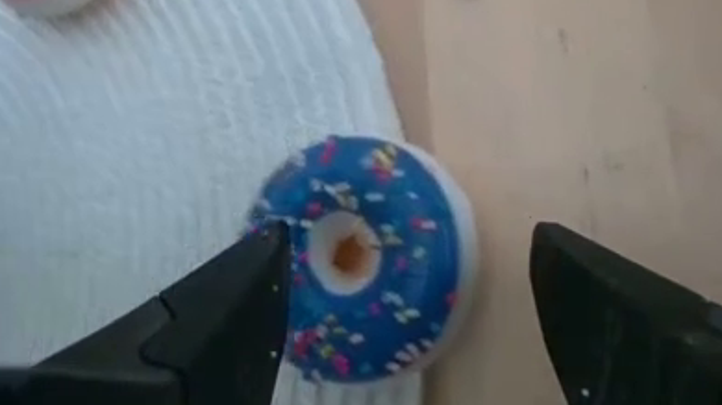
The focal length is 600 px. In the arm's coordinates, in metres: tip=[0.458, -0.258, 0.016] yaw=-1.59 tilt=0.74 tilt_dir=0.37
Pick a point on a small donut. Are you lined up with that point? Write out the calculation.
Small donut: pixel (373, 206)
Going straight down, the gripper lands at: (410, 266)
Gap right in the image ~ -0.006 m
Gap up in the image ~ 0.012 m
Image right, in the arm's axes = (cos(yaw), sin(yaw)) = (cos(-1.59), sin(-1.59)) = (-0.019, -1.000)
Image up, in the arm's axes = (-sin(yaw), cos(yaw)) = (1.000, -0.019)
Move = gap right * image right + gap up * image up = -0.006 * (-0.019, -1.000) + 0.012 * (1.000, -0.019) = (0.012, 0.006) m
New position = tip + move = (0.458, -0.258) + (0.012, 0.006) = (0.470, -0.252) m
Distance to move = sqrt(0.012**2 + 0.006**2) = 0.013 m
Lined up (within 0.02 m)? 0.013 < 0.02, so yes
